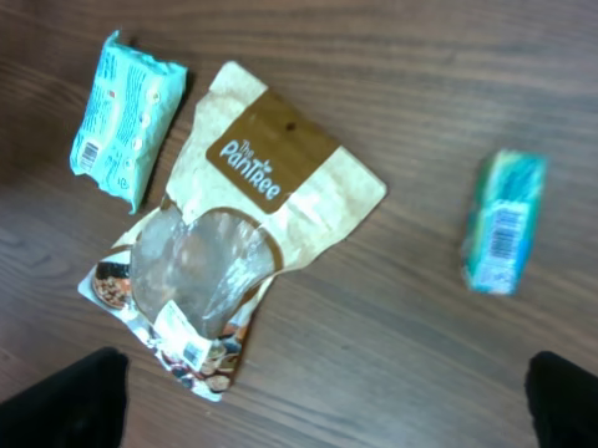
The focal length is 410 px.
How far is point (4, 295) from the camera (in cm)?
40.9
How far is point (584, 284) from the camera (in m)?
0.244
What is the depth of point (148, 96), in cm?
29.7
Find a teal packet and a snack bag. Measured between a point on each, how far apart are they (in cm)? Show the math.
Teal packet: pixel (140, 82), depth: about 29.6 cm
Snack bag: pixel (273, 192), depth: about 26.4 cm
Gap in the image plane: about 13.3 cm
Depth gap = 29.6 - 26.4 = 3.2 cm
Distance = sqrt(gap in the image plane^2 + depth gap^2) = sqrt(13.3^2 + 3.2^2) = 13.7 cm
